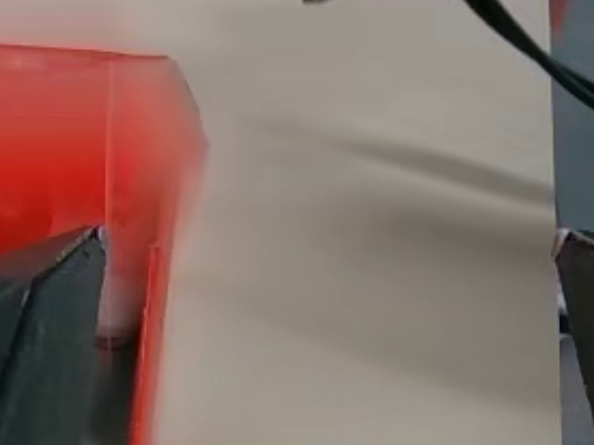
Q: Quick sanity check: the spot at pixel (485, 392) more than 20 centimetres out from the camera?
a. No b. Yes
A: b. Yes
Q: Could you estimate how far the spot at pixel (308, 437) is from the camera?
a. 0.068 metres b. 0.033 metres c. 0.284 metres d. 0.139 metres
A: c. 0.284 metres
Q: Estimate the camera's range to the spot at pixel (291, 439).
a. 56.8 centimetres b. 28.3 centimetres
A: b. 28.3 centimetres
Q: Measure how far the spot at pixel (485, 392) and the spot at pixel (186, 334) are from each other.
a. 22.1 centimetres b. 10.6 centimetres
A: b. 10.6 centimetres
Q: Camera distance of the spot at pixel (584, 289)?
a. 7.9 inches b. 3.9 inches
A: b. 3.9 inches
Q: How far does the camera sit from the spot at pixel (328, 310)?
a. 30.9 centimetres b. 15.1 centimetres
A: a. 30.9 centimetres
